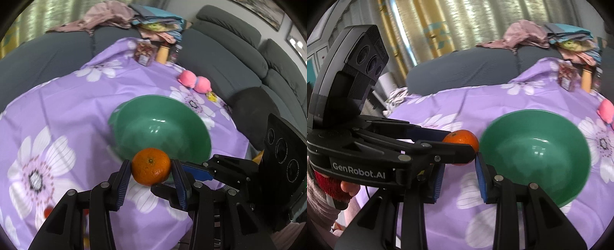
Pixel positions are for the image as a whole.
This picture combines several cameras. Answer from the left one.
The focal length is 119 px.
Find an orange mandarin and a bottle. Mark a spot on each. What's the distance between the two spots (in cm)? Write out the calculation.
Orange mandarin: pixel (150, 166), depth ~ 10.5 cm
Bottle: pixel (163, 54), depth ~ 60.1 cm
Gap across the image ~ 49.7 cm
Depth gap = 60.1 - 10.5 = 49.6 cm
Distance = sqrt(gap across the image**2 + depth gap**2) = sqrt(49.7**2 + 49.6**2) = 70.2 cm
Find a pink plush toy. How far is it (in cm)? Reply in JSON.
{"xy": [195, 82], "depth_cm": 51.7}
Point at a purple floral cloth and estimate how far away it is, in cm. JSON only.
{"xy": [63, 107], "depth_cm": 26.5}
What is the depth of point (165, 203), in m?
0.183
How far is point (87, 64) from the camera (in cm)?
41.9
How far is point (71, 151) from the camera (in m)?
0.196
